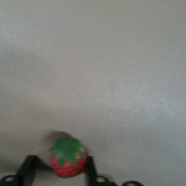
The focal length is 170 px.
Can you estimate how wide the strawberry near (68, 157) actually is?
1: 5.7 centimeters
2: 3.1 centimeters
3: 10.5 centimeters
2: 3.1 centimeters
